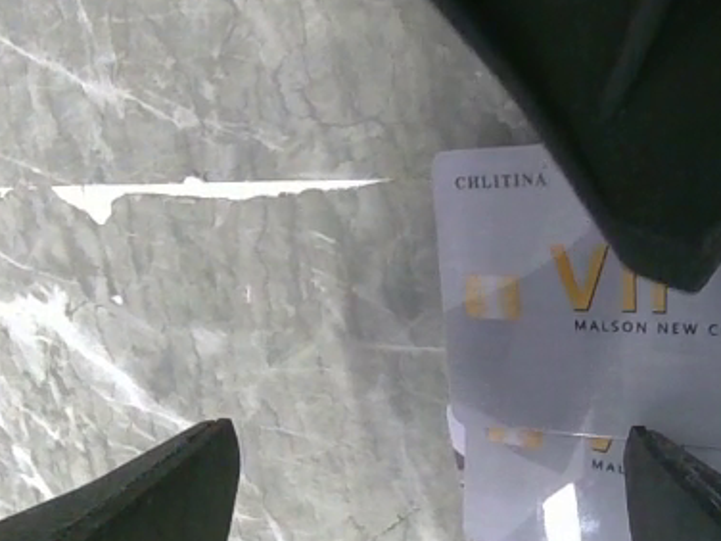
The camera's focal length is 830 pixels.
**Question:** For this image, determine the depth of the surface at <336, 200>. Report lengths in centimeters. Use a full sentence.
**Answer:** The camera is separated from the surface at <336, 200> by 18.6cm.

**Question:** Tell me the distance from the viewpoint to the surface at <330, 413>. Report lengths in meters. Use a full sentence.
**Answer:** The surface at <330, 413> sits 0.196m from the camera.

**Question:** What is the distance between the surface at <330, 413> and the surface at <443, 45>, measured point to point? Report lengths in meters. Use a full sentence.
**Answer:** A string stretched from the surface at <330, 413> to the surface at <443, 45> would measure 0.087m.

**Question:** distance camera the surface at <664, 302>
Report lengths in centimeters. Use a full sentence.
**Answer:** The surface at <664, 302> is at a depth of 14.0cm.

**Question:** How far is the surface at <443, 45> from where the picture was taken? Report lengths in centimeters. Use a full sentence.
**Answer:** Measured from the camera, the surface at <443, 45> is 16.7cm away.

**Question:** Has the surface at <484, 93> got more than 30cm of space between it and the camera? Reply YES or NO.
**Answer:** NO

